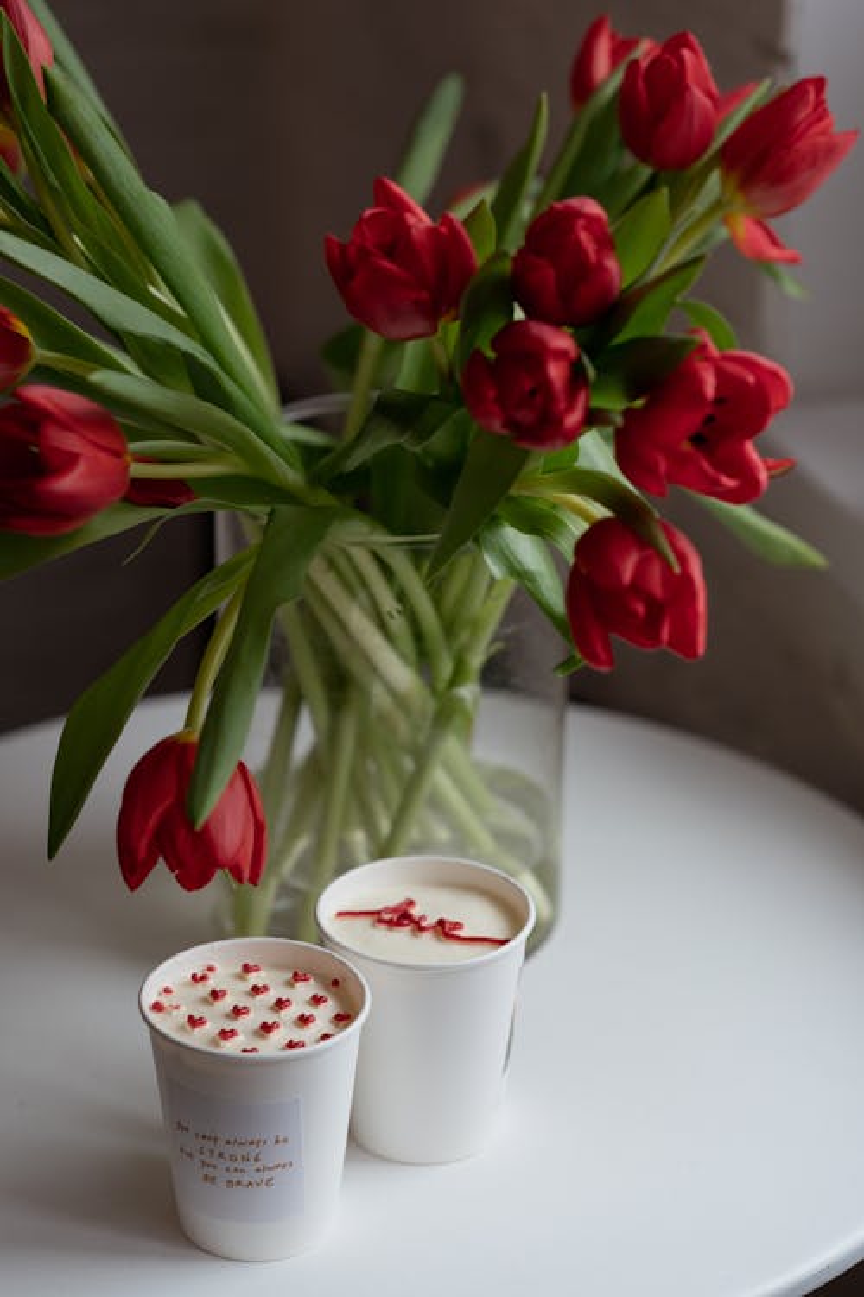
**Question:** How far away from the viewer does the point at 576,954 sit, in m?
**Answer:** 1.299 m from the camera.

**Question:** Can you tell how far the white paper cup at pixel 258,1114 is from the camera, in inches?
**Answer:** Maybe 42.0 in.

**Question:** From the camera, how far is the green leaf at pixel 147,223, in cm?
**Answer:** Depth: 111.2 cm.

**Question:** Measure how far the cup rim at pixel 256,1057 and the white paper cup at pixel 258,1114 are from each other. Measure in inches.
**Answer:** Somewhere around 1.1 in.

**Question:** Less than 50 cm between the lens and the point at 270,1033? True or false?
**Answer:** False

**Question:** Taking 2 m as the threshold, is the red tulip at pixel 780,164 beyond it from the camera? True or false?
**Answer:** False

